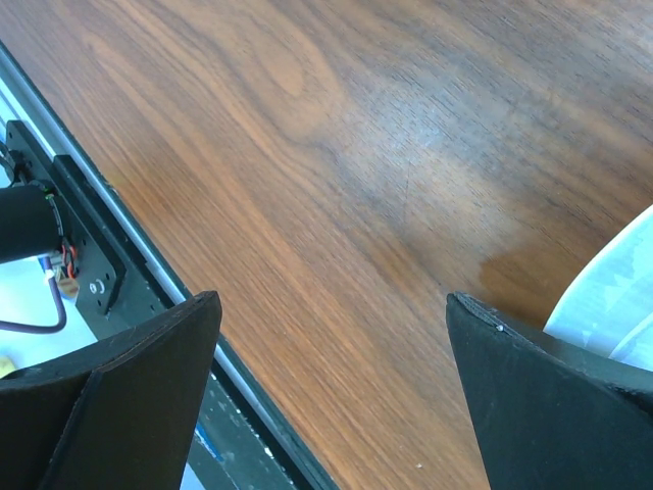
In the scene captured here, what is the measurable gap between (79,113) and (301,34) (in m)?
0.235

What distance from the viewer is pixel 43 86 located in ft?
1.126

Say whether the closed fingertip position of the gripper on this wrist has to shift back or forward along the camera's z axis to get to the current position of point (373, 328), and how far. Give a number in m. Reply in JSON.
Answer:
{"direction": "forward", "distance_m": 0.056}

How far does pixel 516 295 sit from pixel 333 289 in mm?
92

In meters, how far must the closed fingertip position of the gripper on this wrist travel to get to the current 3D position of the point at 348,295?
0.061

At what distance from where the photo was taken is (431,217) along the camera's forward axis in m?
0.172

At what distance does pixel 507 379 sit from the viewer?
0.096 m

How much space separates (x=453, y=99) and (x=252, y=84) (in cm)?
10.9

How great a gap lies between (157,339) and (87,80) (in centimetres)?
29.2

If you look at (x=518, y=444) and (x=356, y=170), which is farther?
(x=356, y=170)

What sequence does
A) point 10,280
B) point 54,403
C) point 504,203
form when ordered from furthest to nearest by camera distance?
point 10,280
point 504,203
point 54,403

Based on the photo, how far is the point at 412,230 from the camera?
17.8cm

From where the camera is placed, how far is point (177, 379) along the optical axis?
109mm

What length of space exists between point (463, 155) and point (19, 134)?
1.345 feet

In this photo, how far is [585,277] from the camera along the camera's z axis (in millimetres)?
106

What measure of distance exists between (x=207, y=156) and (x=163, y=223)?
0.075 m

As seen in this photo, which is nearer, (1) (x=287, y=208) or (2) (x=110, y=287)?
(1) (x=287, y=208)

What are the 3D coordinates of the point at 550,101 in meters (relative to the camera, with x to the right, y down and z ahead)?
(0.074, -0.051, 0.136)

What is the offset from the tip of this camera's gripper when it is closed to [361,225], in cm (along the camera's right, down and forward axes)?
(1.4, -3.1, 4.4)

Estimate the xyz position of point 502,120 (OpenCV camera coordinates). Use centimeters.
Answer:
(6.2, -4.8, 14.6)

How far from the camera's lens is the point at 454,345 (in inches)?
5.51

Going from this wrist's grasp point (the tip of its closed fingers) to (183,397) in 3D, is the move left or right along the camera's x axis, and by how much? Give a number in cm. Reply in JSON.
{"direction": "left", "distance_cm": 4.2}

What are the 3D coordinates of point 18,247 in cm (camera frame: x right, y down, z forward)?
(-26.1, -0.3, 32.7)

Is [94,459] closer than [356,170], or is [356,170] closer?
[94,459]

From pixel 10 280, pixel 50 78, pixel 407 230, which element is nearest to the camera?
pixel 407 230

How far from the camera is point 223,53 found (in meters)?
0.216

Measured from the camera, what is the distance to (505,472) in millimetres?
98
